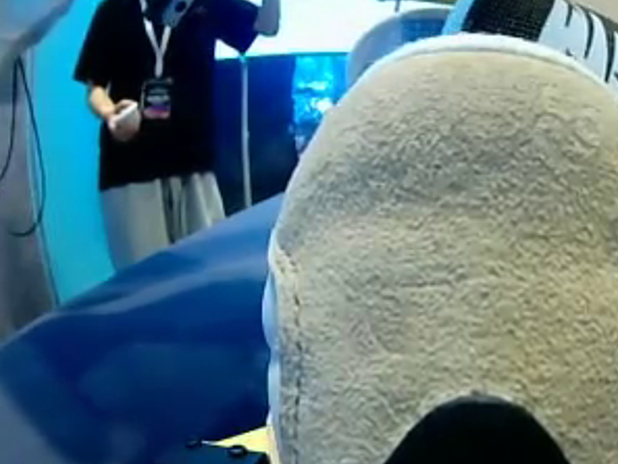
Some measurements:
(1) Say the depth of the black tongue near [589, 53].
Solution: roughly 2.7 inches
(2) Say the depth of the point at [575, 284].
Solution: roughly 2.2 inches
(3) Say the depth of the point at [136, 313].
Solution: roughly 12.2 inches
(4) Say the depth of the point at [309, 227].
Solution: roughly 3.0 inches
(5) Say the depth of the point at [227, 94].
Solution: roughly 68.4 inches
(6) Say the depth of the point at [425, 356].
Solution: roughly 2.4 inches
